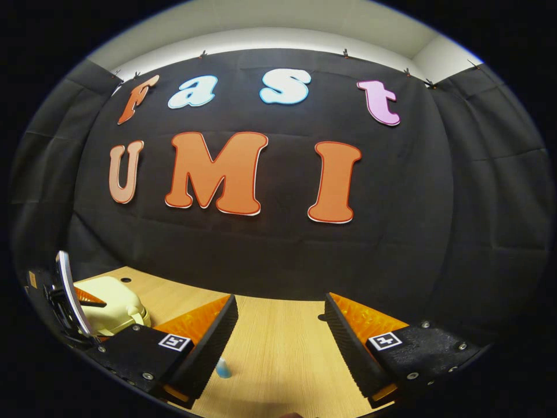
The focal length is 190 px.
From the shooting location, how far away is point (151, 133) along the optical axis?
1.989 ft

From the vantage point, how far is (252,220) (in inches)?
23.77

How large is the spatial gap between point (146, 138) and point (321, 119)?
72.9cm

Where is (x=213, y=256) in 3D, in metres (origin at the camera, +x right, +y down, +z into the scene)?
(-0.237, 0.196, 0.628)

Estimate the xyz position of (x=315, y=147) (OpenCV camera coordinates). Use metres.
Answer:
(0.124, -0.236, 0.594)

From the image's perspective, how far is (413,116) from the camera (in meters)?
0.573

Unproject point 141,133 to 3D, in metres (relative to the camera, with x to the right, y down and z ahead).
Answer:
(-0.614, -0.390, 0.604)

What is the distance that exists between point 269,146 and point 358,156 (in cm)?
31.2

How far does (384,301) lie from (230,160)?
2.881 feet

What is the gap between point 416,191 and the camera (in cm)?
58.6

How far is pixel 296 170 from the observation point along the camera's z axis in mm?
596

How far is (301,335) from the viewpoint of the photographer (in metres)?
0.426

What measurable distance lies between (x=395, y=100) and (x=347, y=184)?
0.546 m

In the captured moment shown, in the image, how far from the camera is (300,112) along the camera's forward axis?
590mm

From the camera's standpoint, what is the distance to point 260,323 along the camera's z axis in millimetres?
484

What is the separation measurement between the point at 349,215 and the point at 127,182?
91.0cm

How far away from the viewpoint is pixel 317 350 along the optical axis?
0.347m

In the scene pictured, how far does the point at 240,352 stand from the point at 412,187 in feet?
2.769
